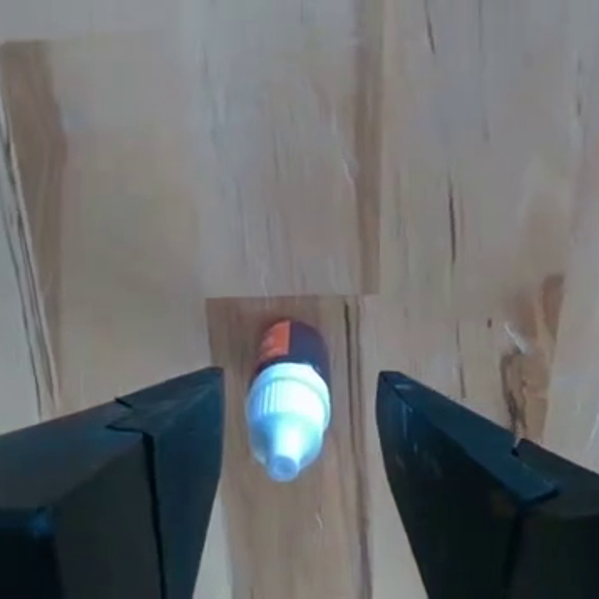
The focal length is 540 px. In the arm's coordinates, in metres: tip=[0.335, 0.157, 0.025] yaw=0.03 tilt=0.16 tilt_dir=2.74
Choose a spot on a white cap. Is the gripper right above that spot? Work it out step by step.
White cap: pixel (286, 390)
Spot straight below the gripper: (308, 391)
Offset right in the image ~ -0.004 m
Offset up in the image ~ 0.001 m
Image right, in the arm's axes = (cos(yaw), sin(yaw)) = (cos(0.03), sin(0.03)) = (1.000, 0.030)
Image up, in the arm's axes = (-sin(yaw), cos(yaw)) = (-0.030, 1.000)
Move = offset right * image right + offset up * image up = -0.004 * (1.000, 0.030) + 0.001 * (-0.030, 1.000) = (-0.004, 0.001) m
Target = tip + move = (0.335, 0.157) + (-0.004, 0.001) = (0.331, 0.158) m
Distance to move = sqrt((-0.004)**2 + 0.001**2) = 0.004 m
Lined up (within 0.02 m)? 0.004 < 0.02, so yes
